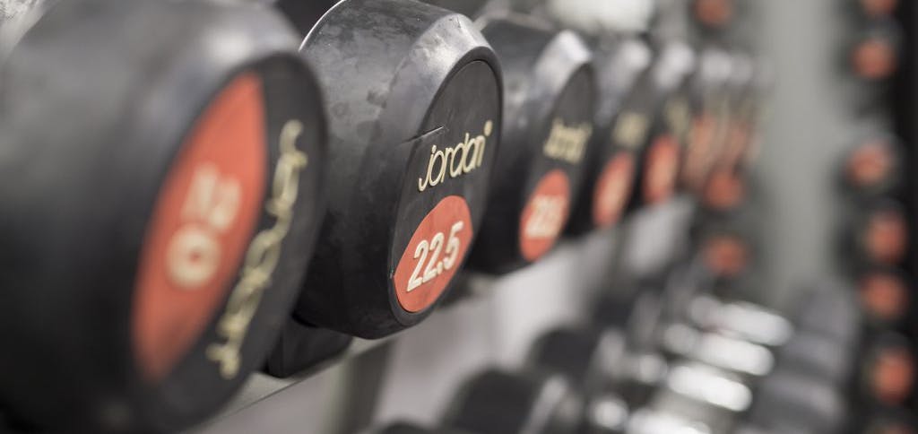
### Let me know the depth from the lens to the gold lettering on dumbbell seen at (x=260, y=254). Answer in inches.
About 20.8 in from the camera.

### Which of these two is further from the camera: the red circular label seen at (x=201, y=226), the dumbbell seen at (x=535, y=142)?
Probably the dumbbell.

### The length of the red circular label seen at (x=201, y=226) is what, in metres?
Roughly 0.117 m.

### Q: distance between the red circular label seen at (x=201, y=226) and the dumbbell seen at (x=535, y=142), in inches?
Roughly 14.3 in.

